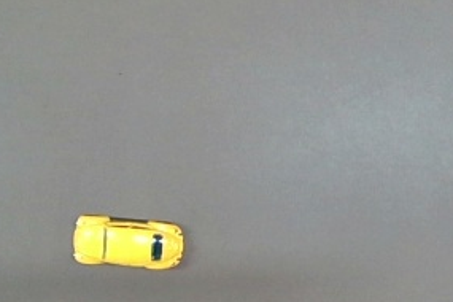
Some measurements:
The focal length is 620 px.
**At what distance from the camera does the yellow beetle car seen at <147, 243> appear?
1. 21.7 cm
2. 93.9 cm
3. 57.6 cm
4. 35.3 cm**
3

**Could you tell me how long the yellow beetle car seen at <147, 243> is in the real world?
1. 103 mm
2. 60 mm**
1

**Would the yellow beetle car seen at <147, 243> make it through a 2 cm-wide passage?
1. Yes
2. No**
2

